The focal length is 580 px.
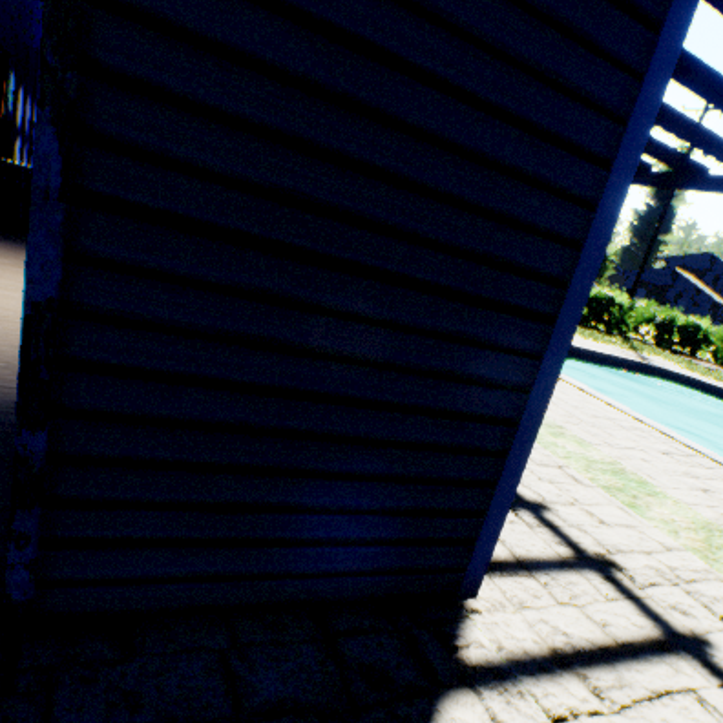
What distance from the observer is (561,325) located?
260cm

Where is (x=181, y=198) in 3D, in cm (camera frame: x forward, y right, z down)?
(196, -53, -48)

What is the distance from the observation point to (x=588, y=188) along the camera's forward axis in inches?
96.5

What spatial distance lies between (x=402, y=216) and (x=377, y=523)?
131 cm

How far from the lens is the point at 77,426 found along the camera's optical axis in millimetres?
2049

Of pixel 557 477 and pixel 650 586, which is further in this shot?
pixel 557 477

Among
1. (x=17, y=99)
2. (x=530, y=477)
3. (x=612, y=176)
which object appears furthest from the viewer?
(x=17, y=99)

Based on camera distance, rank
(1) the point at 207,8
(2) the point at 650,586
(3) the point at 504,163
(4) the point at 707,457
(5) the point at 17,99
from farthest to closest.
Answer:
(5) the point at 17,99, (4) the point at 707,457, (2) the point at 650,586, (3) the point at 504,163, (1) the point at 207,8

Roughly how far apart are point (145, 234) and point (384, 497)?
1380mm

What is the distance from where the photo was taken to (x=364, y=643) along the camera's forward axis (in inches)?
96.4

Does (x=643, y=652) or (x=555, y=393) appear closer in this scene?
(x=643, y=652)

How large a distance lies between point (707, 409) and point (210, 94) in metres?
19.9

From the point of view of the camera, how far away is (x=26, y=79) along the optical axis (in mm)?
10116

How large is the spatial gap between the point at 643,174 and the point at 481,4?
5.11 m

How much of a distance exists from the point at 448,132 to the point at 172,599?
2072 mm

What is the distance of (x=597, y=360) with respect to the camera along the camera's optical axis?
57.0 ft

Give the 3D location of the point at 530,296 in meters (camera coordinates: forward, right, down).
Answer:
(2.51, 0.74, -0.27)

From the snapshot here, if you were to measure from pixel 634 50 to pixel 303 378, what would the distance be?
1.80 m

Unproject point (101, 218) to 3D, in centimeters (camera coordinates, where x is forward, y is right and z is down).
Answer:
(191, -75, -40)

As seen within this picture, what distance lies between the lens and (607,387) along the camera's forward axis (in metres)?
17.9

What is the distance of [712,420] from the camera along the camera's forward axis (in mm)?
17635

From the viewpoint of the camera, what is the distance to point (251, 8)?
188cm
